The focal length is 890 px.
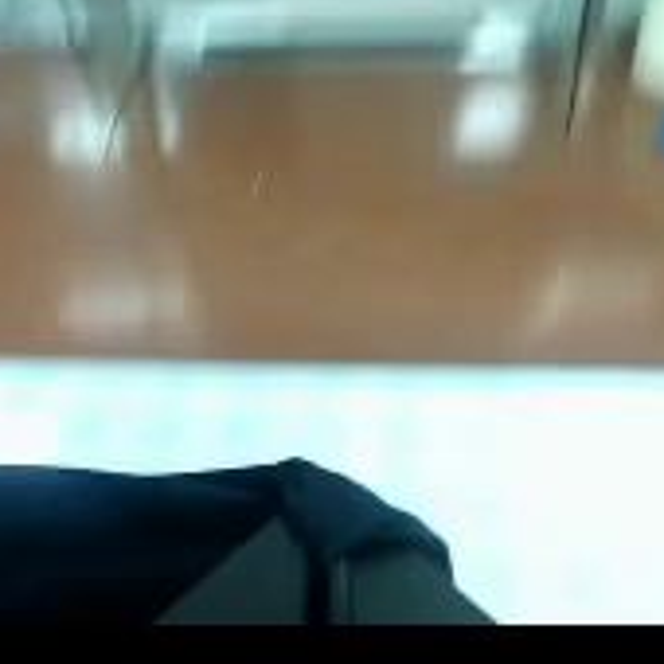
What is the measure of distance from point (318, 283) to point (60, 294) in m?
0.29

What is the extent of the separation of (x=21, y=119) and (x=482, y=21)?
0.66 m

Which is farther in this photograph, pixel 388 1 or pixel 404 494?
pixel 388 1

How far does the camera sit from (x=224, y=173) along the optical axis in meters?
1.15

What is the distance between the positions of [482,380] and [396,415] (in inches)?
3.66

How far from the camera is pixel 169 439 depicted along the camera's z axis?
86.4 cm

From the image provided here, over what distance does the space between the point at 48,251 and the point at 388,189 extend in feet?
1.36

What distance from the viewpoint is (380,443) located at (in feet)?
2.78

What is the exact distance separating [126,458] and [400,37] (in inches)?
28.61

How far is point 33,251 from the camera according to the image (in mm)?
1057

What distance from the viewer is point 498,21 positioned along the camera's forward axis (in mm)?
1221

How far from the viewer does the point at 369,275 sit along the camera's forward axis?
998 millimetres

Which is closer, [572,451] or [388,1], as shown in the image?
[572,451]

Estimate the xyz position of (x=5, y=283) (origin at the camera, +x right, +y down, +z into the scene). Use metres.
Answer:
(-0.374, -0.056, 1.020)

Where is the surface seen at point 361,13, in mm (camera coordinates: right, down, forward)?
(40, -434, 1227)

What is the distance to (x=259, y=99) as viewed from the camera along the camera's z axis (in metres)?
1.26

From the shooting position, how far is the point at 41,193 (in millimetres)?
1136

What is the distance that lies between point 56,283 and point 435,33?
0.62 m

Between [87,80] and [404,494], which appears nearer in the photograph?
[404,494]

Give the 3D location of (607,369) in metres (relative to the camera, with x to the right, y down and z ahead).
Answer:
(0.270, 0.037, 0.883)

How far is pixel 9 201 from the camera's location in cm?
112.9
